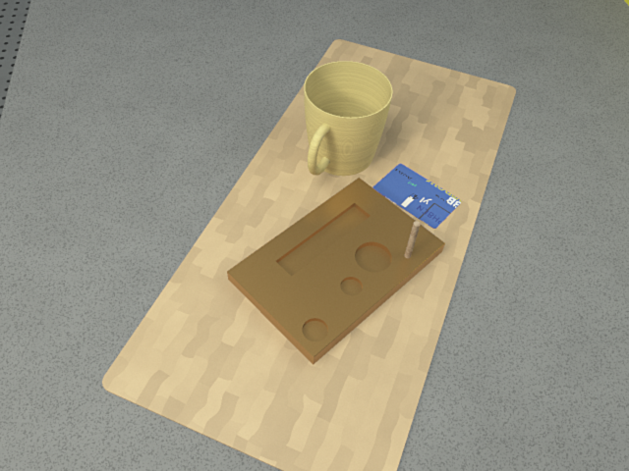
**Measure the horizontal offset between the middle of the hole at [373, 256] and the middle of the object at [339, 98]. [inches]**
approximately 6.4 inches

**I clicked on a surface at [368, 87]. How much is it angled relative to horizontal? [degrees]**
approximately 86°

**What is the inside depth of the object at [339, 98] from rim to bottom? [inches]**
approximately 3.6 inches

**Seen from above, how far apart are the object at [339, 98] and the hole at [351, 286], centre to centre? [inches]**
approximately 7.6 inches

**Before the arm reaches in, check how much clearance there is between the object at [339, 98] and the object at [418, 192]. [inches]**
approximately 0.9 inches

